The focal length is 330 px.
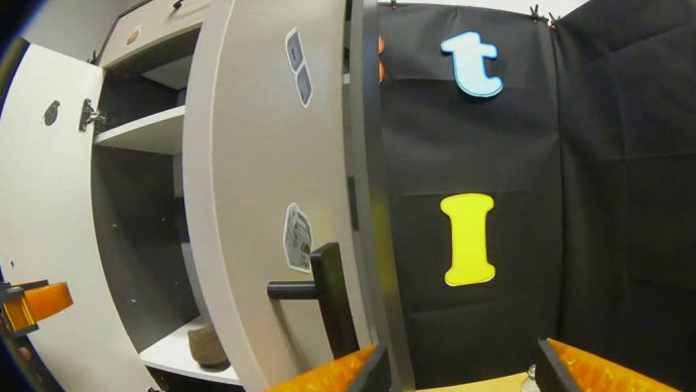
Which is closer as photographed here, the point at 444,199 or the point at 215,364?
the point at 215,364

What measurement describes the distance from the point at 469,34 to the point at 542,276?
3.431ft

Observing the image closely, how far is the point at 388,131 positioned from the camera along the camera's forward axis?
0.983 metres

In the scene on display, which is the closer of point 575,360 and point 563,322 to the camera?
point 575,360

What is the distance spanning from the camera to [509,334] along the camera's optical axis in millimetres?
979

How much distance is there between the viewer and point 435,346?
982mm

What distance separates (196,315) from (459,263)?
2.698 feet

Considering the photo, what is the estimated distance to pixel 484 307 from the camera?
981mm

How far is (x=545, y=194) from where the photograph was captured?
0.965m

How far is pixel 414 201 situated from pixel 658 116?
766 millimetres

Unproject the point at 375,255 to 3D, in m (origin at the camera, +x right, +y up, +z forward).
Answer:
(0.029, -0.076, 0.361)

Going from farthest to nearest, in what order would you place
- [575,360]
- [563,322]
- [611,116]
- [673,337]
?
[563,322] → [611,116] → [673,337] → [575,360]

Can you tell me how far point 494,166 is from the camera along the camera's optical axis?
38.49 inches

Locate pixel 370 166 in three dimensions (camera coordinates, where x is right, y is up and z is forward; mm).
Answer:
(26, 39, 383)

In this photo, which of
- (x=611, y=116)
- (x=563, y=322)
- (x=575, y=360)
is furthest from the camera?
(x=563, y=322)

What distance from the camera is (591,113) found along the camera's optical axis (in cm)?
77.2

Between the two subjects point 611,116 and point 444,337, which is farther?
point 444,337

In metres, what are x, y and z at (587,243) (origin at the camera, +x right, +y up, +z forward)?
(0.770, -0.179, 0.831)

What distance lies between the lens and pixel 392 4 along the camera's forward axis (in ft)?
3.271

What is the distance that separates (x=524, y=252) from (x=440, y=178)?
42.2 cm

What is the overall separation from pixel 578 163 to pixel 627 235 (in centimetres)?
33.5

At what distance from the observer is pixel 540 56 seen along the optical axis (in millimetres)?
962

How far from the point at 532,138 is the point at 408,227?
55.7cm
